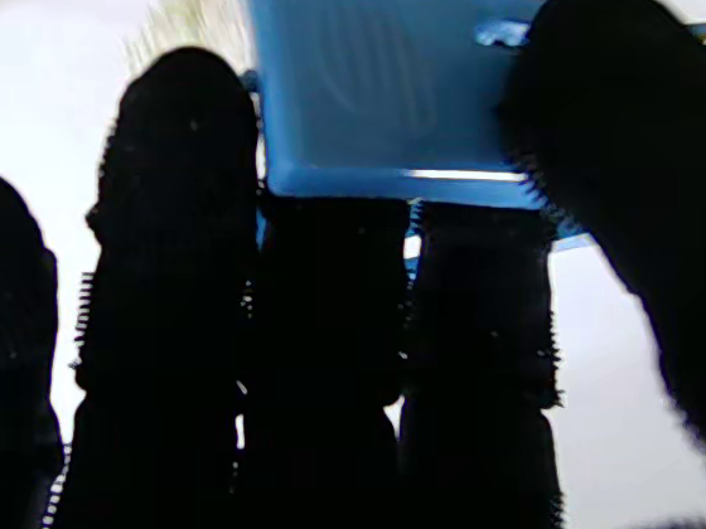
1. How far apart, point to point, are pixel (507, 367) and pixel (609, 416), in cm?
~53.8 cm.
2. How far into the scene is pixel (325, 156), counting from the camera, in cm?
~8.9 cm.
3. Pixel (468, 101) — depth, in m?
~0.098 m.
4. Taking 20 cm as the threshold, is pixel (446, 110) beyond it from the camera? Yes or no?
No.
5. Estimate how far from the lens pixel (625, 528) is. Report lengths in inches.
~24.5 in.
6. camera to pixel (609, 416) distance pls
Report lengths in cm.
~59.7 cm.
